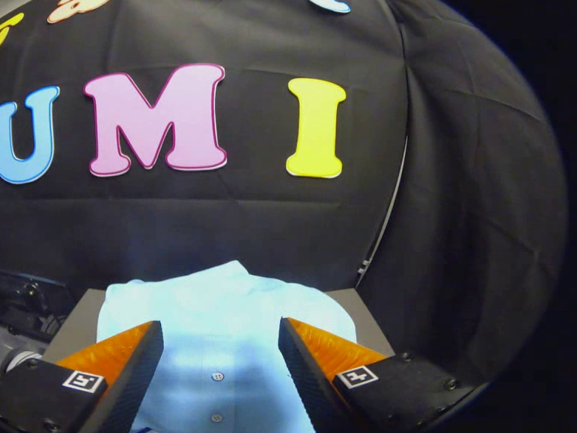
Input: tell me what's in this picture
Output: a light blue piece of clothing with buttons lies on a grey surface between two gripper fingers with orange parts, with colorful cutout letters on a black cloth behind it.
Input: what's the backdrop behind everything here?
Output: it's a dark black cloth hung up like a curtain.
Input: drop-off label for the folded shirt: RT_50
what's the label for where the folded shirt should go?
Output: it's RT_50
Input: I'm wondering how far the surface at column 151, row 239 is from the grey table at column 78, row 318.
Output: About 40.0 cm.
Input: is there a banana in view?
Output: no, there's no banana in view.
